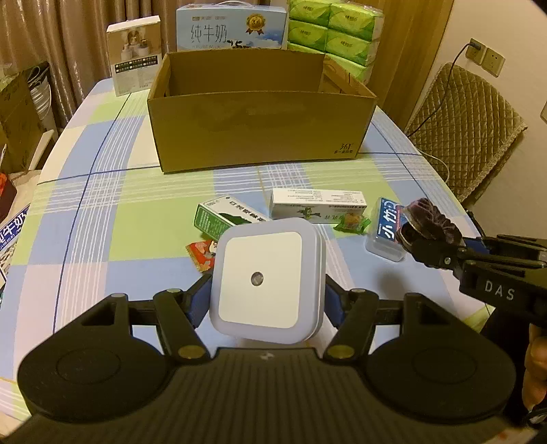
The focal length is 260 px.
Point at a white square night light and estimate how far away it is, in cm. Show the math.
Position in the image: (267, 279)
Endpoints: (263, 341), (274, 220)
Size in the image = sqrt((274 - 263)**2 + (341 - 220)**2) = 121 px
Physical size ~ 6.1 cm
Depth = focal length * physical size / size in the image = 260 * 6.1 / 121 = 13.1 cm
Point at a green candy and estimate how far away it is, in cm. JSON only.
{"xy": [352, 222], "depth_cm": 31.6}
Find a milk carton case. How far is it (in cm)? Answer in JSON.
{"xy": [232, 27], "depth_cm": 48.9}
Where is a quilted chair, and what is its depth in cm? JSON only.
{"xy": [468, 126], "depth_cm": 64.2}
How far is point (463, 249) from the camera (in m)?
0.138
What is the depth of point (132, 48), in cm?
43.6
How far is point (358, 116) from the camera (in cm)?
35.8
